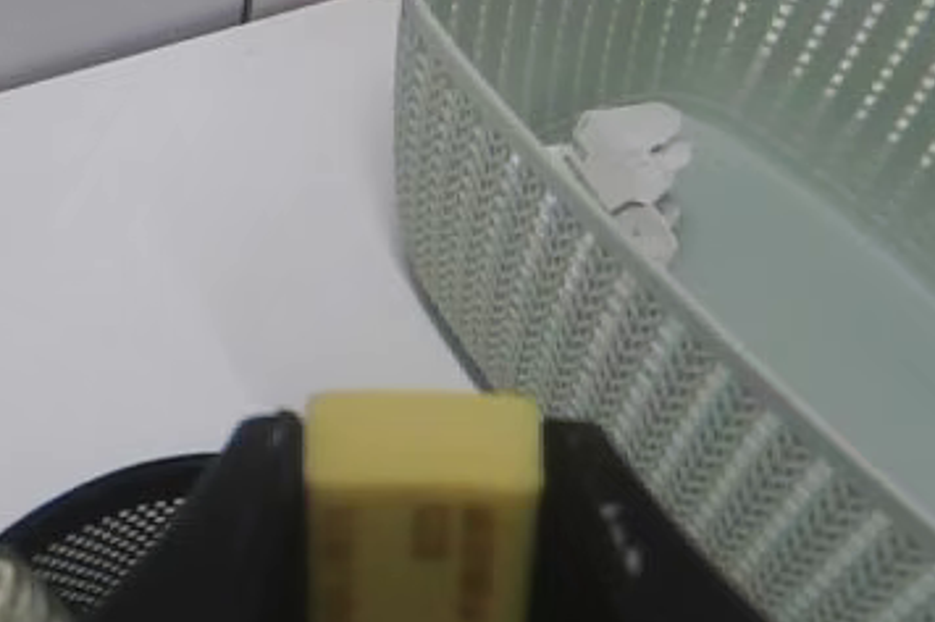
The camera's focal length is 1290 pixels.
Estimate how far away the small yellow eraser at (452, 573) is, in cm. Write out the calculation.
Real span ≈ 1.8 cm
Opposite edges: (311, 571), (529, 575)
Apparent span = √((529 - 311)² + (575 - 571)²) = 218 px
Distance from the camera = focal length · real span / apparent span = 1290 · 1.8 / 218 = 10.7 cm
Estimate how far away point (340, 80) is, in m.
0.37
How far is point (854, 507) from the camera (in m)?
0.21
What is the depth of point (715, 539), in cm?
24.6
